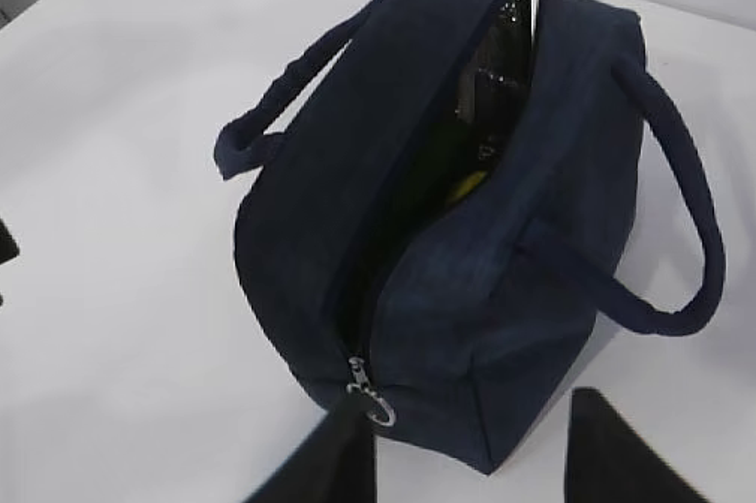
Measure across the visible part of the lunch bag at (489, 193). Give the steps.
Real span ≈ 21.8 cm
Endpoints: (271, 342), (655, 81)
Span in the image = √((655 - 271)² + (342 - 81)²) = 464 px
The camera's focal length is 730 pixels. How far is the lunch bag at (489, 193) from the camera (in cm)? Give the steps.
Distance from the camera = focal length × real span / span in the image = 730 × 21.8 / 464 = 34.3 cm
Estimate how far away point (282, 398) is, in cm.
48.1
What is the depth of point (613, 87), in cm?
34.5
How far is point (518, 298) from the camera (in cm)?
31.5
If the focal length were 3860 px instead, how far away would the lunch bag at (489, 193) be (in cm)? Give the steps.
Distance from the camera = focal length × real span / span in the image = 3860 × 21.8 / 464 = 181.4 cm
